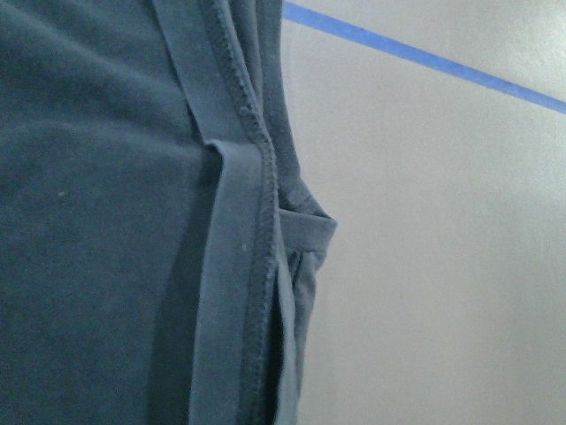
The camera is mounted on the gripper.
A straight line from the surface at <274, 308> to the surface at <98, 393> would be 6.5 centimeters long.
From the viewpoint of this photo, the surface at <544, 48> is 34.0 centimeters away.
In the real scene, the surface at <477, 46> and the surface at <334, 62> are separated by 13.6 centimeters, point to point.
In this photo, of the surface at <334, 62> and the surface at <447, 49>, the more distant one is the surface at <447, 49>.
Out of the surface at <477, 46> and the surface at <274, 308>, closest to the camera is the surface at <274, 308>.
